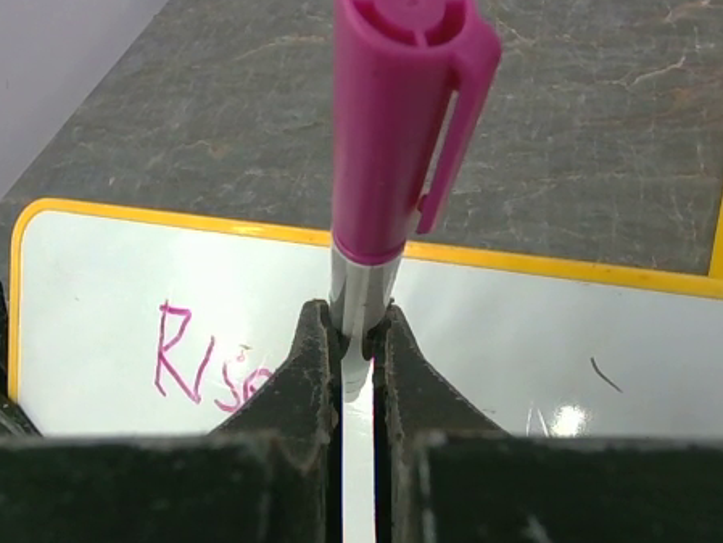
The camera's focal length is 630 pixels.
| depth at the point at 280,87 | 59.7 cm. |
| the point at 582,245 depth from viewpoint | 39.3 cm. |
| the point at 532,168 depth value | 43.7 cm. |
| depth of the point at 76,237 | 28.6 cm. |
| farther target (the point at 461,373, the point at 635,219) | The point at 635,219. |
